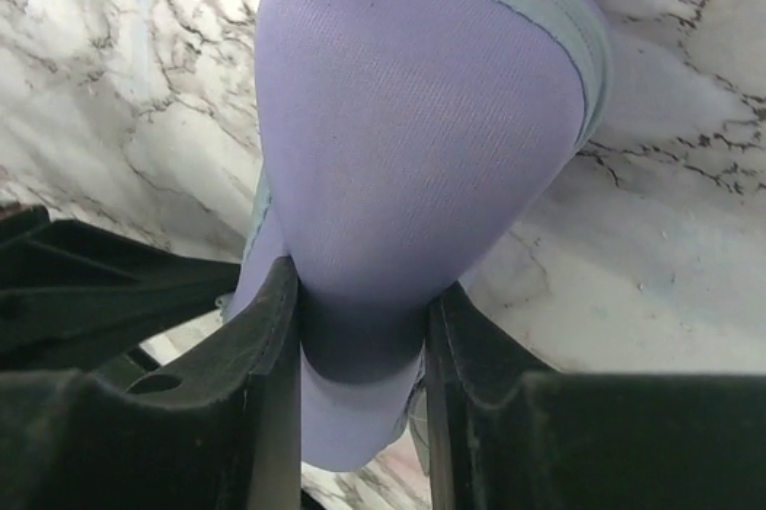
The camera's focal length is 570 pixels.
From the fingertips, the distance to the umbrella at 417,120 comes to 6.1 centimeters.
